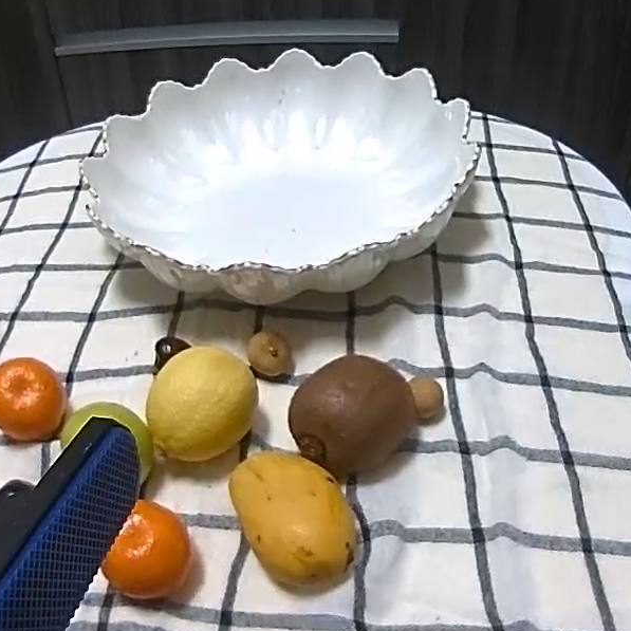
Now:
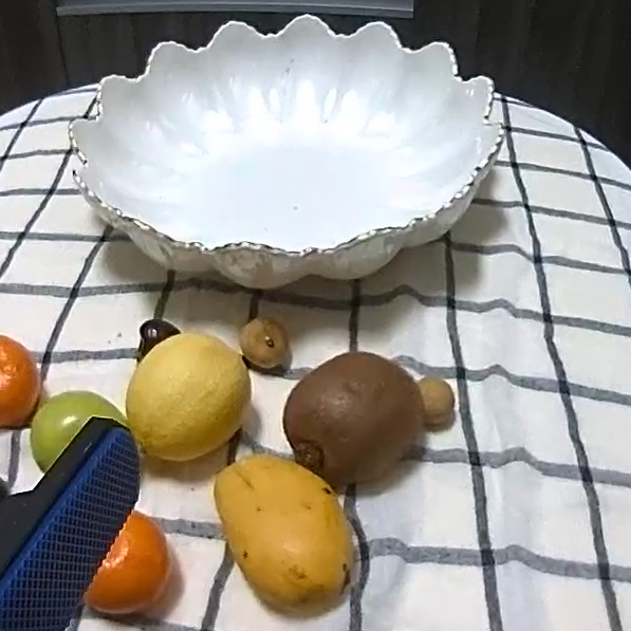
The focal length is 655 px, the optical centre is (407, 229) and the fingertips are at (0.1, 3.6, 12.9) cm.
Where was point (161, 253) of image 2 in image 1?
[171, 276]
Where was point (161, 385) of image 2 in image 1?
[176, 393]
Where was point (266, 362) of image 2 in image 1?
[271, 370]
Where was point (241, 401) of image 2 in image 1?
[250, 405]
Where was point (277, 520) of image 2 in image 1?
[286, 506]
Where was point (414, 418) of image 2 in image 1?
[407, 413]
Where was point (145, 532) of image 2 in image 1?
[168, 524]
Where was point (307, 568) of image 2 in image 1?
[313, 546]
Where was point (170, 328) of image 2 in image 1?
[182, 343]
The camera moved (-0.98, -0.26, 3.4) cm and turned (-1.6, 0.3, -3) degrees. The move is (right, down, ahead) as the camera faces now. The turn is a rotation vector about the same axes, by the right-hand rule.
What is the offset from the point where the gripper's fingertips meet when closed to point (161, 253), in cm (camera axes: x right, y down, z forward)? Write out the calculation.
Match in image 1: (171, 276)
Lens distortion: small
Without the rotation = (171, 276) rotated by (1.6, -0.3, 3) degrees = (166, 245)
Shift in y = 245 − 253 = -8 px, too small to triangulate
Estimated depth ≈ 33.3 cm
Right of the camera ≈ -13.2 cm
Down from the camera ≈ 1.3 cm
Offset = (right, down, depth) − fingertips = (-13.2, 1.3, 33.3) − (0.1, 3.6, 12.9) = (-13.3, -2.3, 20.4) cm
If I closed now, would that point be between the fingertips? no
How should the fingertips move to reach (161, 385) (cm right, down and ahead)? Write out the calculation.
Match in image 1: (176, 393)
Lens distortion: significant, but it mostly cancels in the depth
Without the rotation = (176, 393) rotated by (1.6, -0.3, 3) degrees = (166, 362)
Shift in y = 362 − 385 = -23 px
Pixels from centre = 362 − 229 = 133 px
Depth = (focal length × move down − pixels from centre × move ahead) ÷ shift = (655 × (-0.26) − 133 × 3.4) ÷ (-23) = (-170.3 − 452.2) ÷ (-23) = -622.5 ÷ (-23) = 27.1 cm
Right of the camera ≈ -10.9 cm
Down from the camera ≈ 6.9 cm
Offset = (right, down, depth) − fingertips = (-10.9, 6.9, 27.1) − (0.1, 3.6, 12.9) = (-11.0, 3.3, 14.2) cm
If I closed now, would that point be between the fingertips? no
